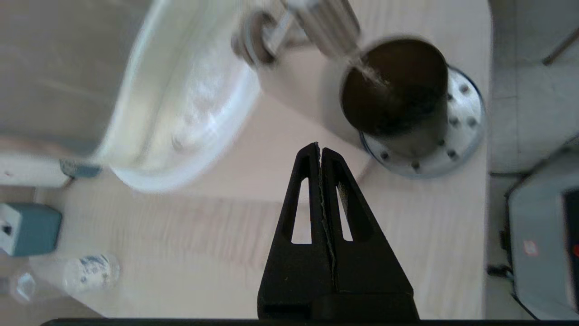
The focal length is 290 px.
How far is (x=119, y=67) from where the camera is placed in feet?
0.48

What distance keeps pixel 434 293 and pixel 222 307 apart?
31.2 cm

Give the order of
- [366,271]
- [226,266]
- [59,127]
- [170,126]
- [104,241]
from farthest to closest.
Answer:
[104,241], [226,266], [170,126], [59,127], [366,271]

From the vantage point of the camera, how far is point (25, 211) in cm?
72.0

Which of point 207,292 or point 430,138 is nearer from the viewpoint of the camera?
point 430,138

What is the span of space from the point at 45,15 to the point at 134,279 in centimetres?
59.6

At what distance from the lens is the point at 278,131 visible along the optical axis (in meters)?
0.21

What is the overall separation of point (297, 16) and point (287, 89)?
0.06 meters

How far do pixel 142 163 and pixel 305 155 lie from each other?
0.13m

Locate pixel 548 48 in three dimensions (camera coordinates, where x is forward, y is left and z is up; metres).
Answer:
(0.854, -0.750, 0.344)

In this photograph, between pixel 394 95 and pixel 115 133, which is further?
pixel 394 95

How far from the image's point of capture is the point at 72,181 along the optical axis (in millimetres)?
797

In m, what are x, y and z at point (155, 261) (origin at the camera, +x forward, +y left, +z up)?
(0.563, 0.260, -0.183)

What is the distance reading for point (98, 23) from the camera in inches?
5.15

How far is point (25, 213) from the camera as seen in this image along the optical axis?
0.71 m

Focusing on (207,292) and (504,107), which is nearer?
(207,292)

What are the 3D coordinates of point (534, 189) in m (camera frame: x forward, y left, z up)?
(0.623, -0.520, -0.050)

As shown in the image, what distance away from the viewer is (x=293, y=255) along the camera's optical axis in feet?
0.26

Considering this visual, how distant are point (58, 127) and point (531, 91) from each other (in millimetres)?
1108

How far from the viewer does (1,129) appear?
0.13 meters

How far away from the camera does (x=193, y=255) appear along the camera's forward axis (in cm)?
51.2

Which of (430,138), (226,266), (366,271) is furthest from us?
(226,266)

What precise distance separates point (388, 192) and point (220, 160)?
0.767 ft
